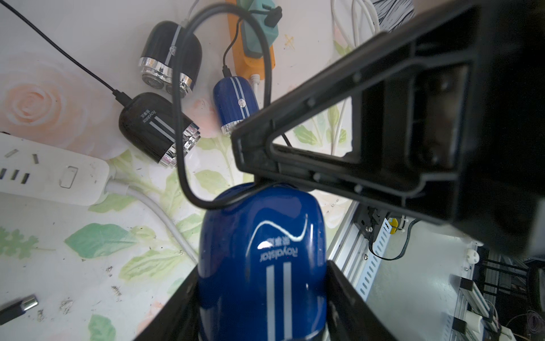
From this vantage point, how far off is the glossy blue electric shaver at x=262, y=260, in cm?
about 6.9 centimeters
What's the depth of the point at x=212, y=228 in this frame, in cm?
about 7.3 centimeters
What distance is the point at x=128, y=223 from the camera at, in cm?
about 19.8 centimeters
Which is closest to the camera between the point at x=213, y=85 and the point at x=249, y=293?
the point at x=249, y=293
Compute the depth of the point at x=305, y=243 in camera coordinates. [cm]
about 7.3 centimeters
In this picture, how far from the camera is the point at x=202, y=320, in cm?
about 6.8 centimeters
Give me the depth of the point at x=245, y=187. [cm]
about 7.9 centimeters
